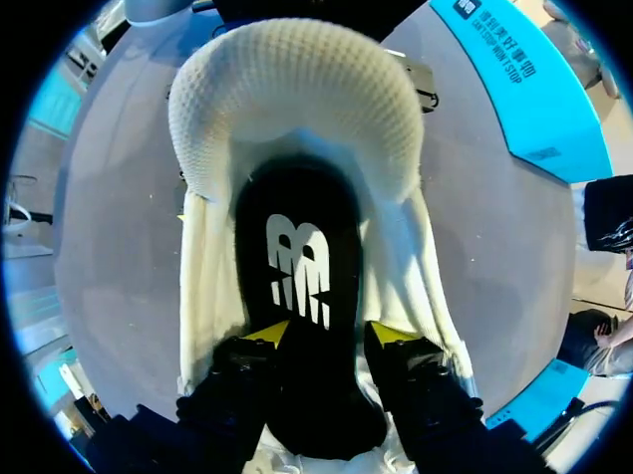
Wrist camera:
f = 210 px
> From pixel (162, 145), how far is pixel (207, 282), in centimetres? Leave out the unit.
13.5
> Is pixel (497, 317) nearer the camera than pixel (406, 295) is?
No
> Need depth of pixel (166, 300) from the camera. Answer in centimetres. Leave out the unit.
12.8
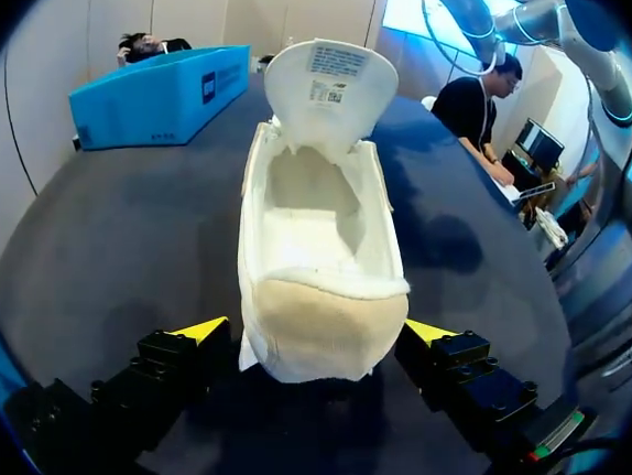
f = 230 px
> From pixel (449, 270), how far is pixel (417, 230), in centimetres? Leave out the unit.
6.2
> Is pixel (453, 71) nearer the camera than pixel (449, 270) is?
No
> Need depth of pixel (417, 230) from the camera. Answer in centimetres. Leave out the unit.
26.0
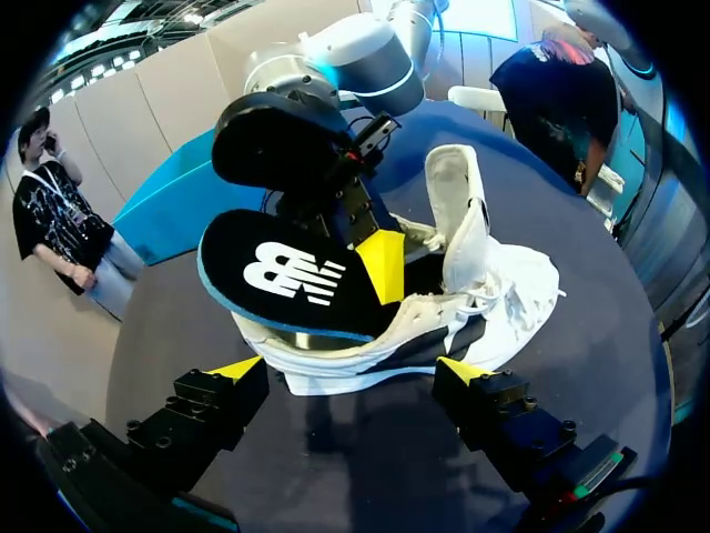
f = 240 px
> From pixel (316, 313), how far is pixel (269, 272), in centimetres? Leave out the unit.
2.8
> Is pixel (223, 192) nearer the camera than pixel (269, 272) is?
No
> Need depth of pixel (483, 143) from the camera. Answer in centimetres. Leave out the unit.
43.9
